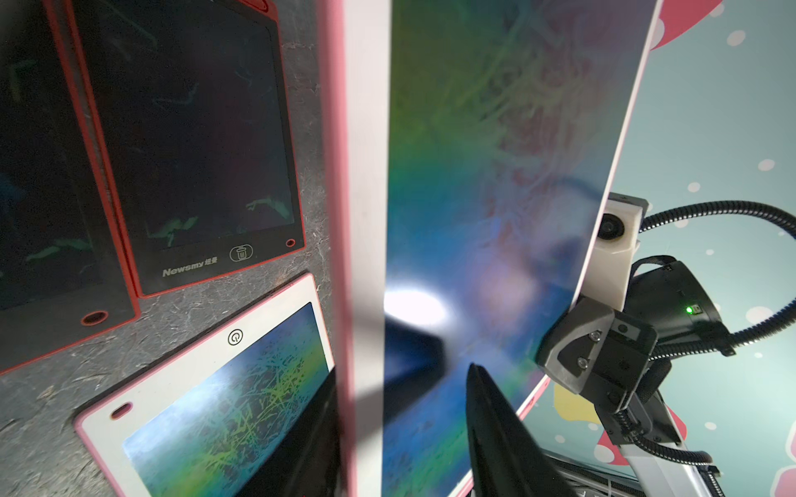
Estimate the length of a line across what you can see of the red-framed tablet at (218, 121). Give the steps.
Real size ~ 15.2 cm
Edge pixels: (100, 150), (287, 105)
Size in pixels = sqrt((287 - 100)**2 + (150 - 105)**2) = 192 px
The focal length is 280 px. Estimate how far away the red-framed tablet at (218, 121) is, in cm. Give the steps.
Depth = focal length * real size / size in pixels = 280 * 15.2 / 192 = 22.2 cm
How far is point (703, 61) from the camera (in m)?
0.438
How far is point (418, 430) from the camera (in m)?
0.097
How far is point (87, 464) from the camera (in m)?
0.168
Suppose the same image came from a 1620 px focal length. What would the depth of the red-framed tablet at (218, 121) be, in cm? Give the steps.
Depth = focal length * real size / size in pixels = 1620 * 15.2 / 192 = 128.2 cm
